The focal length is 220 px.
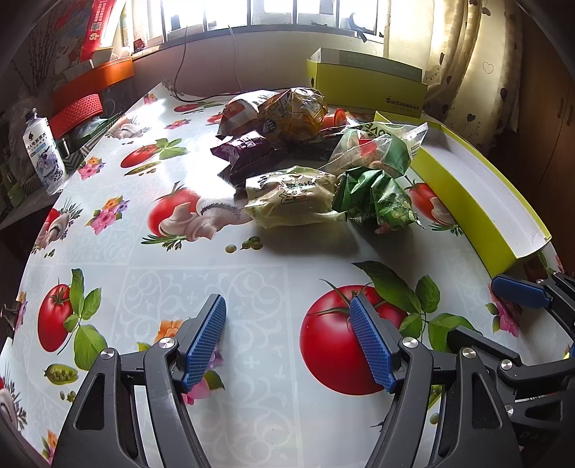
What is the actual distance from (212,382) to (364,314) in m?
0.085

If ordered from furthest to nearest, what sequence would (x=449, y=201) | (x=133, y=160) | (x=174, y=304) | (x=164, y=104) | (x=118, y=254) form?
1. (x=164, y=104)
2. (x=133, y=160)
3. (x=449, y=201)
4. (x=118, y=254)
5. (x=174, y=304)

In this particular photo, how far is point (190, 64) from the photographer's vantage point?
47.7 cm

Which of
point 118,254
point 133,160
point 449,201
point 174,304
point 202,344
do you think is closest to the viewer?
point 202,344

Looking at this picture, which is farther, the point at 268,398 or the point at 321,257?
the point at 321,257

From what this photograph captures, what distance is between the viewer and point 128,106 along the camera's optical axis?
481 millimetres

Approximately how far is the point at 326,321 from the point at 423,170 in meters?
0.203

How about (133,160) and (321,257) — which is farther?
(133,160)

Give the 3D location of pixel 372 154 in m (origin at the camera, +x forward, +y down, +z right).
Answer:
(0.156, -0.069, 0.068)

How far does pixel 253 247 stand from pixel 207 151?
0.559ft

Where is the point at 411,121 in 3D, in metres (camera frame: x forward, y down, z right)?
(0.283, -0.198, 0.207)

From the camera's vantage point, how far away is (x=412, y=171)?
0.224m

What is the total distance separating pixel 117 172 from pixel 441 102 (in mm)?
977

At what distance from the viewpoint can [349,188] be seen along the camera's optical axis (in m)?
0.144

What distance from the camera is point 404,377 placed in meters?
0.058

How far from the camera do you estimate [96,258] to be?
141 mm

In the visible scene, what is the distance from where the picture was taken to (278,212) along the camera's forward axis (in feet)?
0.498

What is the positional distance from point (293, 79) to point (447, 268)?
705mm

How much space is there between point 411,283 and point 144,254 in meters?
0.197

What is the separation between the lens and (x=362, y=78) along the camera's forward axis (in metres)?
0.350

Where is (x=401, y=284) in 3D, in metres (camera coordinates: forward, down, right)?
(0.132, 0.028, 0.077)

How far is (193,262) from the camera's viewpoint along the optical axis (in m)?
0.143

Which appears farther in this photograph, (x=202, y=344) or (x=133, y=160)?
(x=133, y=160)
